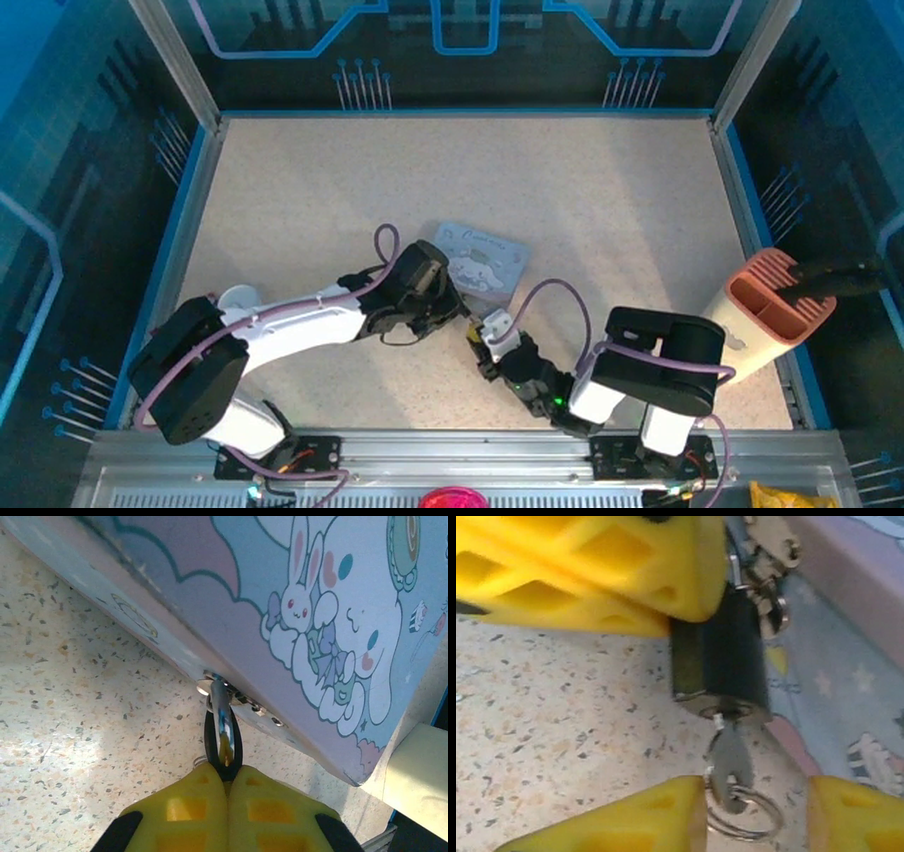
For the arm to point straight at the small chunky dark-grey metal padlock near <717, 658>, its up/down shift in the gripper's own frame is 2.6cm up.
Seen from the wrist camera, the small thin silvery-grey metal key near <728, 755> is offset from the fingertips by 0.6cm to the left.
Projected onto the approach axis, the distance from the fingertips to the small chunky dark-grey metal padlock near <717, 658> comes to 1.0cm.
